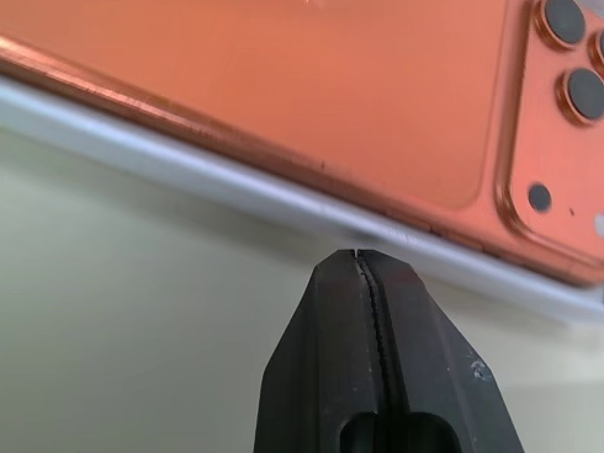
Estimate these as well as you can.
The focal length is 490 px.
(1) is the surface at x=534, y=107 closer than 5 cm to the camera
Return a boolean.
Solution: False
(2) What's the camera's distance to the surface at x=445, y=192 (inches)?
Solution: 3.9 in, roughly.
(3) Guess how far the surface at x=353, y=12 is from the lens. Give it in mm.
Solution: 103 mm, roughly.
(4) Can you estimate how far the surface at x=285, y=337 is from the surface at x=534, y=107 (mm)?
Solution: approx 81 mm
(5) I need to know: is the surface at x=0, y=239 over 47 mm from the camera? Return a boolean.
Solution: True
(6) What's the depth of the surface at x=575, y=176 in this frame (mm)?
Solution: 110 mm.
